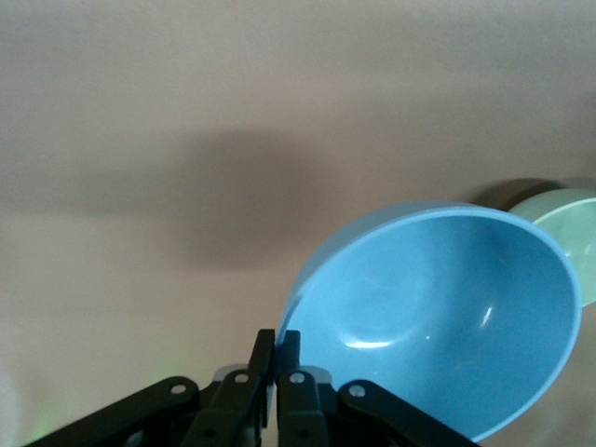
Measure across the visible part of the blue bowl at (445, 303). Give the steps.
Real size ≈ 12.2 cm
Opposite edges: (311, 258), (568, 356)
Apparent size = √((568 - 311)² + (356 - 258)²) = 275 px
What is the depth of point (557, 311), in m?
0.156
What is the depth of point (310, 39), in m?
0.254
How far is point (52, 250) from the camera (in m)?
0.335
